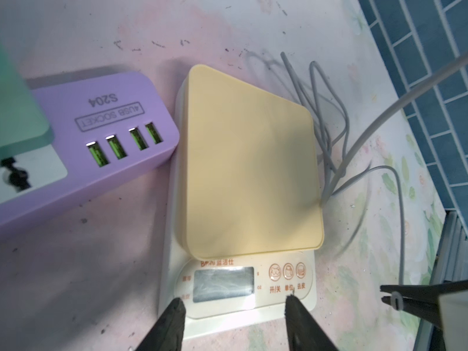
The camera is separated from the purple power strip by eleven centimetres.
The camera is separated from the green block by eight centimetres.
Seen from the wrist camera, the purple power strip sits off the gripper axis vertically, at eight centimetres up.
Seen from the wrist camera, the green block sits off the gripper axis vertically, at seven centimetres up.
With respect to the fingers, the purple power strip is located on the left.
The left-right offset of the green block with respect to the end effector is nine centimetres to the left.
